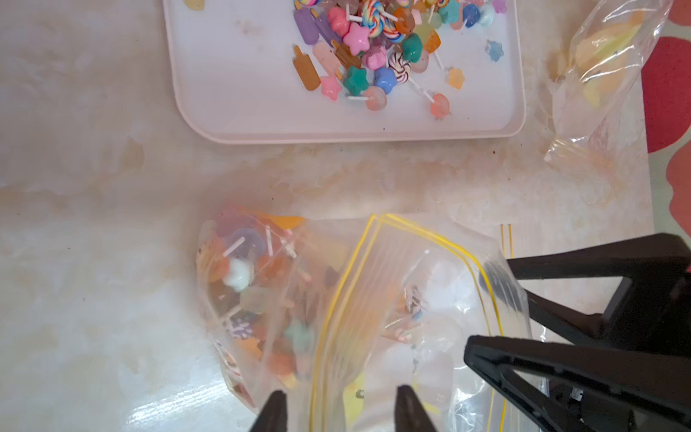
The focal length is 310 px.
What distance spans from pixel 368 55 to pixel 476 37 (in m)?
0.163

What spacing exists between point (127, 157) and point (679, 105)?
81.2 cm

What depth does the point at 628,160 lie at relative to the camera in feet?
1.682

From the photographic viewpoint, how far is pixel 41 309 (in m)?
0.197

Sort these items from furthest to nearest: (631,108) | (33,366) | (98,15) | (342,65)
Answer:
(631,108) → (342,65) → (98,15) → (33,366)

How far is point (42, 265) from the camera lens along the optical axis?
19.8cm

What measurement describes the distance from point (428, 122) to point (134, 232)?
0.287 meters

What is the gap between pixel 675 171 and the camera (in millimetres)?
566

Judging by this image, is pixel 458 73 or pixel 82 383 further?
pixel 458 73

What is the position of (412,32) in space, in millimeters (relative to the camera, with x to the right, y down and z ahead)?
(65, -169, 316)

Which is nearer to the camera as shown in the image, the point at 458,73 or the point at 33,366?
the point at 33,366

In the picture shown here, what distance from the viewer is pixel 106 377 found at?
210 mm

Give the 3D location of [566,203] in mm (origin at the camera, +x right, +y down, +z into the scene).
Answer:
(303, -16, 440)

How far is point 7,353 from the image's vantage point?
18.9 cm

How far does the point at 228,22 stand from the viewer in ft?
0.832

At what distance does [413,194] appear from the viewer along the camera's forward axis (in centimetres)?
32.9

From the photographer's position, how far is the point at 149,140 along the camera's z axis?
22.7cm

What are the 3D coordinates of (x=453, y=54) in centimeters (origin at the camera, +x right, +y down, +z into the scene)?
(12.0, -16.8, 35.8)

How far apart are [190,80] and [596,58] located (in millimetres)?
474

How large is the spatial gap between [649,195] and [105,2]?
75.4cm

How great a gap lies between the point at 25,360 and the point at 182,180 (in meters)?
0.146

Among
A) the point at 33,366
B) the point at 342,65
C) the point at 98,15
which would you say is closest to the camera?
the point at 33,366

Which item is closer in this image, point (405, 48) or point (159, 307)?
point (159, 307)
